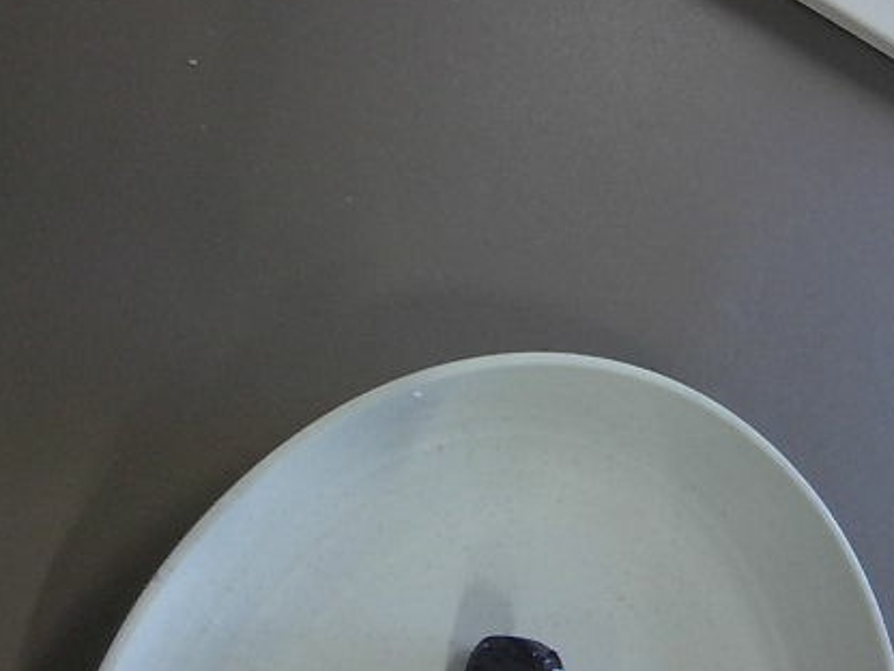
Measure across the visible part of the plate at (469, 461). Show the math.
Real size ≈ 16.7 cm
Edges: (170, 557), (854, 557)
Size in pixels = 854 - 170 = 684 px
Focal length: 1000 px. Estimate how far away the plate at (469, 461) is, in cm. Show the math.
Depth = focal length × real size / size in pixels = 1000 × 16.7 / 684 = 24.4 cm
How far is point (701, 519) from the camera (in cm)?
26.1
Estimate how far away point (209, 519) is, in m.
0.206
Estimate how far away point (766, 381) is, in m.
0.285
